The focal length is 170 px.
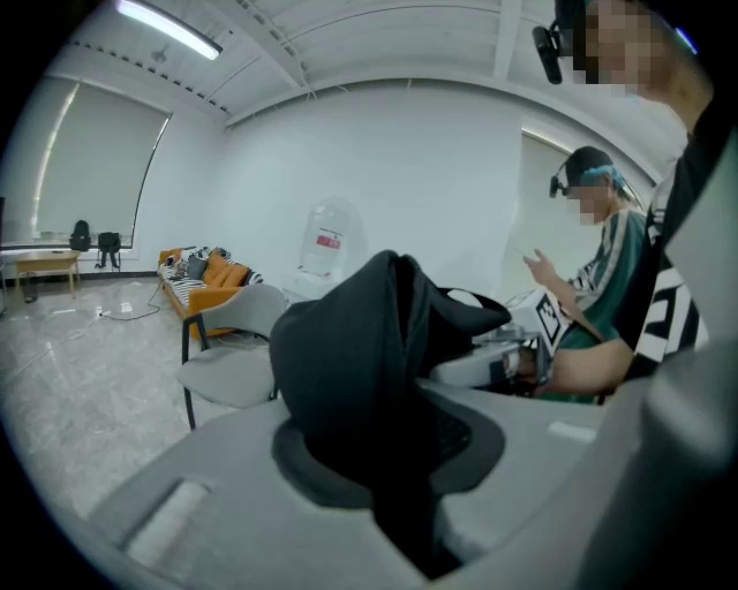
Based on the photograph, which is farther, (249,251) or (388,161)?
(249,251)

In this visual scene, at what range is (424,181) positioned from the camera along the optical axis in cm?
102.6

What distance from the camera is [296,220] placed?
4.434 feet

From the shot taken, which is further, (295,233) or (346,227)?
(295,233)

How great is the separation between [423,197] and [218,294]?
5.586ft

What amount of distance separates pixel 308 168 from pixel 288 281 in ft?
3.43

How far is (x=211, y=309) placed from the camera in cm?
69.6

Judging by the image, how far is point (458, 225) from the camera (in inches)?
39.41

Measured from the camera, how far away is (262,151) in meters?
1.49

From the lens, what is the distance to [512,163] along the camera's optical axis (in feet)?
2.73

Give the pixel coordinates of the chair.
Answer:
[232, 347]

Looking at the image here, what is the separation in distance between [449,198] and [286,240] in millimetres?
1329

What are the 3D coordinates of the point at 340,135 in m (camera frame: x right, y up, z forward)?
(-0.285, 1.348, 1.160)

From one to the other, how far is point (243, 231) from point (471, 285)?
222.7 centimetres

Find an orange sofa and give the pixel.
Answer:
(202, 278)

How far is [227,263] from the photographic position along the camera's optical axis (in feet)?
5.12

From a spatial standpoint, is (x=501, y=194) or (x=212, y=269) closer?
(x=501, y=194)

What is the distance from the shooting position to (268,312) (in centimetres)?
85.5

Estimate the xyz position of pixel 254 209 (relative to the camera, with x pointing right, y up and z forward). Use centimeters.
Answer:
(-127.5, 90.4, 152.9)
